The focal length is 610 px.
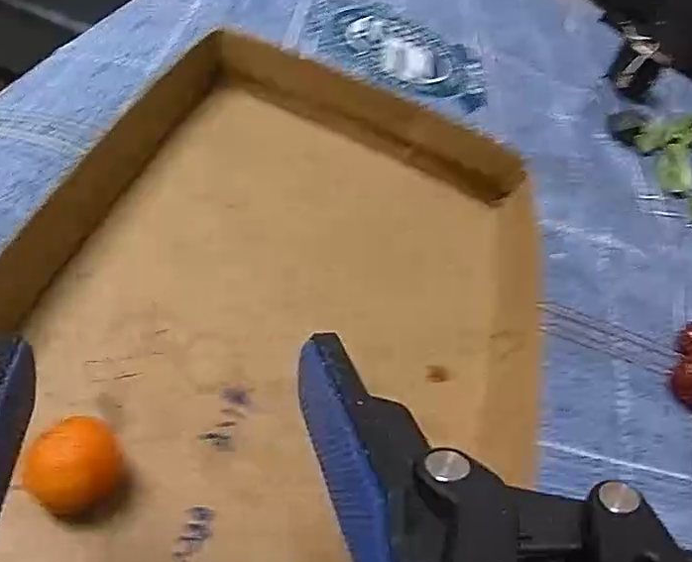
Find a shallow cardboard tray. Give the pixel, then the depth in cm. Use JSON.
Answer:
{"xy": [381, 125], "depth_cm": 34.8}

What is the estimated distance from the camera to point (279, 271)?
27.4cm

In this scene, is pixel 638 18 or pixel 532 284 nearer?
pixel 532 284

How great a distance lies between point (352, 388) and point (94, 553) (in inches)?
4.84

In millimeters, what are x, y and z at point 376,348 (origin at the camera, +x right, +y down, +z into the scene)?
(14, 30, 269)

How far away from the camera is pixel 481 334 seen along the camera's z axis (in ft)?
0.992

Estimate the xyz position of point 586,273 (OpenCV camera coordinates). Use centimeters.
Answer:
(15.6, 0.0, 37.1)

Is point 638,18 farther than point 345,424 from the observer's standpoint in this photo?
Yes

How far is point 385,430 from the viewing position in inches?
3.80

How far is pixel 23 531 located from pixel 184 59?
23.8 cm

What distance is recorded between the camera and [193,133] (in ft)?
1.012

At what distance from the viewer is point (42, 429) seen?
7.40 inches

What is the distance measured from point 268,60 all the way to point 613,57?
51.3cm

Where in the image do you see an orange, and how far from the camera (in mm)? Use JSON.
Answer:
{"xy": [71, 463], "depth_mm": 161}

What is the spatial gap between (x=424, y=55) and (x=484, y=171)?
16.8 cm

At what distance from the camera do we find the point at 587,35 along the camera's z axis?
670mm

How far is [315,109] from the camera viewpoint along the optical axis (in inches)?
13.69

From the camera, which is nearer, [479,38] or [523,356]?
[523,356]

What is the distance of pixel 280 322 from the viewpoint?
257 mm
